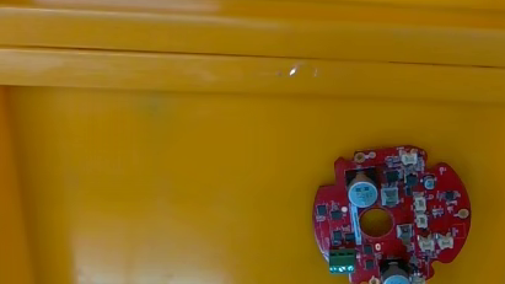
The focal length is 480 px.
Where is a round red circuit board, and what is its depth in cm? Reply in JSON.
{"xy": [392, 219], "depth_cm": 28.2}
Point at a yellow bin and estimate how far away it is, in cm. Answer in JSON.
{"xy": [184, 20], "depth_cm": 18.5}
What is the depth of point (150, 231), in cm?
28.7
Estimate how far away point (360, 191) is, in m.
0.260
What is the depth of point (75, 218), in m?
0.281
